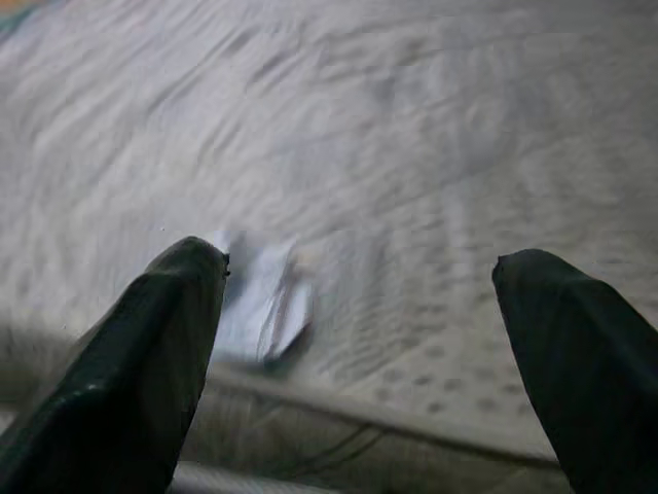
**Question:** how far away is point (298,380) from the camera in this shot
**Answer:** 0.223 meters

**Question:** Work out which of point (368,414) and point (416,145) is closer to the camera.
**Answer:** point (368,414)

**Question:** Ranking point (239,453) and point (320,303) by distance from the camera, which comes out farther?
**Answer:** point (320,303)

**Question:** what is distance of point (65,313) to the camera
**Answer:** 0.236 meters

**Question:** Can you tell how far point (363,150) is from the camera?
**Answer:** 0.349 meters

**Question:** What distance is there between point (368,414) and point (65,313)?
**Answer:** 0.178 meters

